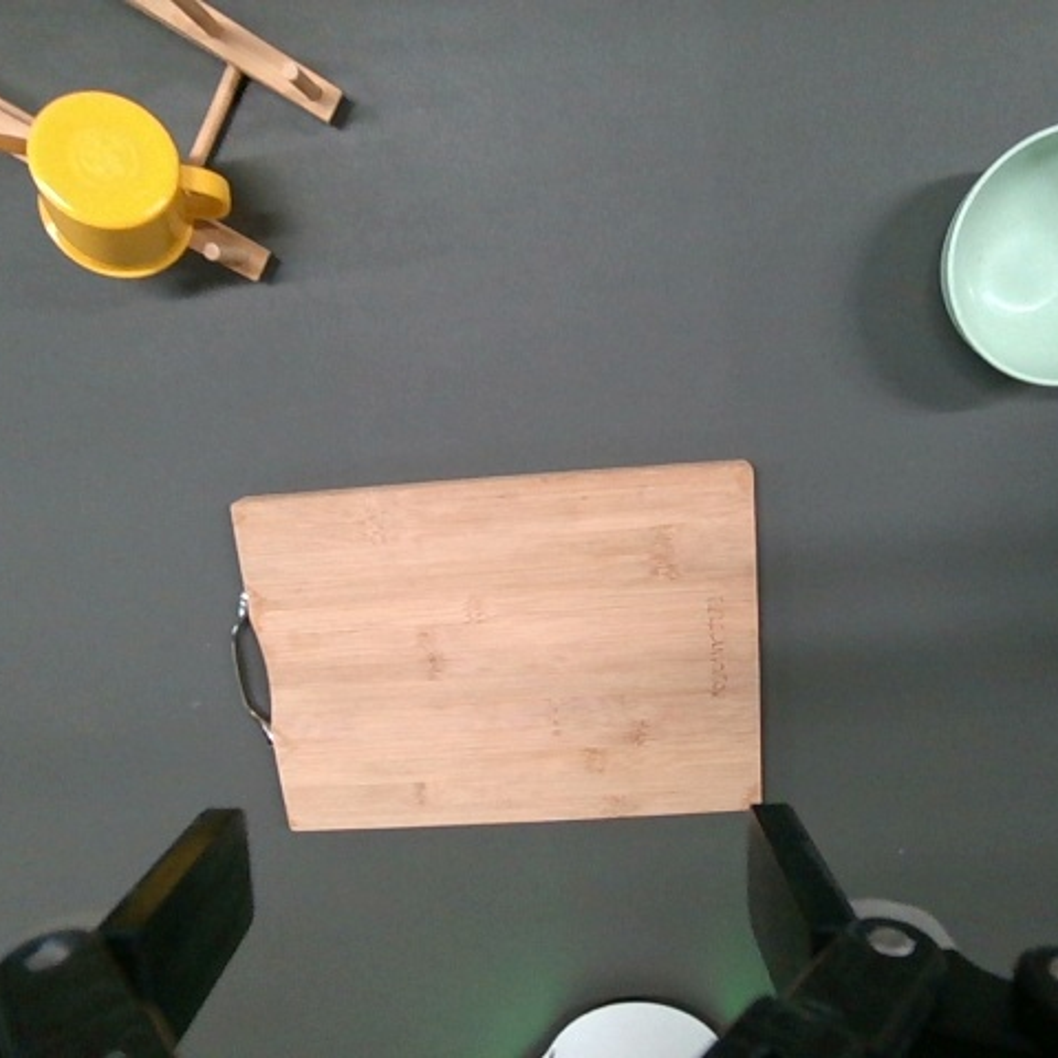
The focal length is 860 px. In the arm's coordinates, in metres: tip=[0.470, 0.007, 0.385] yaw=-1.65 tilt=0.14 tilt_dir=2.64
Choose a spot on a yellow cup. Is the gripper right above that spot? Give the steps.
Yellow cup: at (113, 184)
Where the gripper would land: (573, 506)
Offset right in the image ≈ -0.218 m
Offset up in the image ≈ 0.179 m
Image right, in the arm's axes = (cos(yaw), sin(yaw)) = (cos(-1.65), sin(-1.65)) = (-0.079, -0.997)
Image up, in the arm's axes = (-sin(yaw), cos(yaw)) = (0.997, -0.079)
Move = offset right × image right + offset up × image up = -0.218 × (-0.079, -0.997) + 0.179 × (0.997, -0.079) = (0.196, 0.203) m
Goal = tip + move = (0.470, 0.007) + (0.196, 0.203) = (0.666, 0.210) m
Distance to move = √(0.196² + 0.203²) = 0.282 m
Lined up (within 0.02 m)? 0.282 ≥ 0.02, so no
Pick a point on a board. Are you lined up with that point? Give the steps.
Board: at (508, 642)
Where the gripper would land: (573, 506)
Offset right in the image ≈ -0.045 m
Offset up in the image ≈ -0.090 m
Image right, in the arm's axes = (cos(yaw), sin(yaw)) = (cos(-1.65), sin(-1.65)) = (-0.079, -0.997)
Image up, in the arm's axes = (-sin(yaw), cos(yaw)) = (0.997, -0.079)
Move = offset right × image right + offset up × image up = -0.045 × (-0.079, -0.997) + (-0.090) × (0.997, -0.079) = (-0.086, 0.052) m
Goal = tip + move = (0.470, 0.007) + (-0.086, 0.052) = (0.384, 0.059) m
Distance to move = √((-0.086)² + 0.052²) = 0.100 m
Lined up (within 0.02 m)? 0.100 ≥ 0.02, so no
